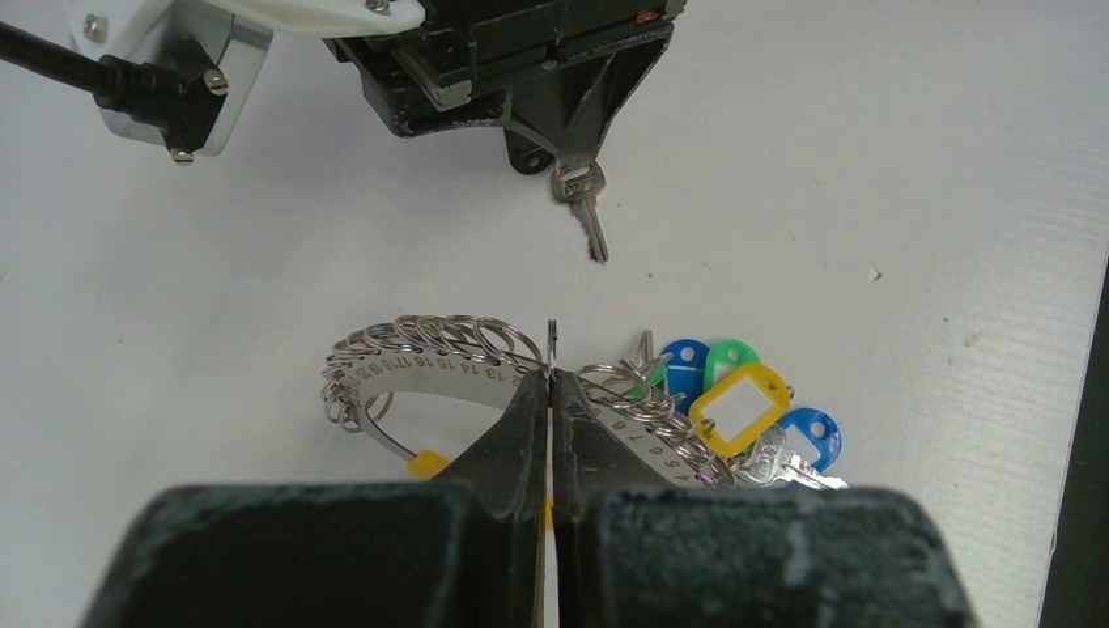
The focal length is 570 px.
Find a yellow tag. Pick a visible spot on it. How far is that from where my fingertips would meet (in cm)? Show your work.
Where the fingertips would meet: pixel (550, 384), depth ≈ 14.9 cm
Yellow tag: pixel (744, 402), depth ≈ 19.5 cm
Ahead = object depth - fingertip depth = 19.5 - 14.9 = 4.6 cm
Right of the fingertips ≈ 6.6 cm
Down from the fingertips ≈ 1.2 cm
Distance = √(ahead² + right² + down²) = √(4.6² + 6.6² + 1.2²) = 8.1 cm
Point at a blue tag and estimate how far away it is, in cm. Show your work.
Location: (814, 424)
Edge pixels: (796, 409), (835, 458)
Apparent size = √((835 - 796)² + (458 - 409)²) = 63 px
Physical size ≈ 2.1 cm
Depth = focal length · physical size / apparent size = 570 · 2.1 / 63 = 19.0 cm
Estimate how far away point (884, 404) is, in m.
0.200
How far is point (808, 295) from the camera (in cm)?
21.8
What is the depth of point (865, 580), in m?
0.030
